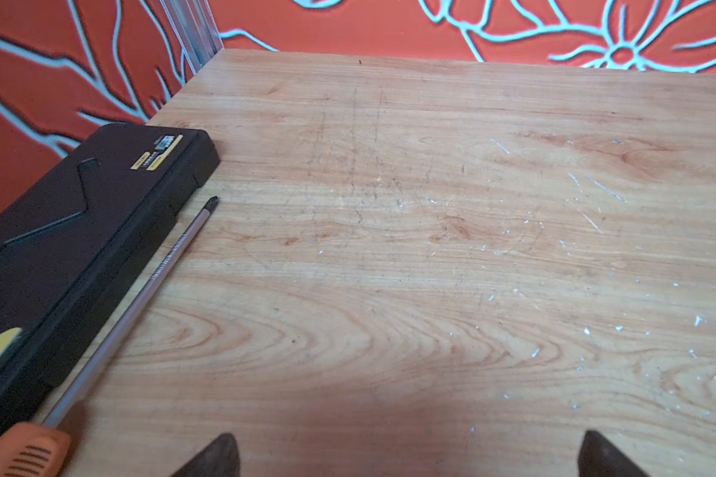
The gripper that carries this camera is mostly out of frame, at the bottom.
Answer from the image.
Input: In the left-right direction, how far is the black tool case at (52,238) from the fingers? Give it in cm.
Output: left 21.1cm
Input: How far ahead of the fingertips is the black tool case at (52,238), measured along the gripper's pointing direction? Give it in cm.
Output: 12.1cm
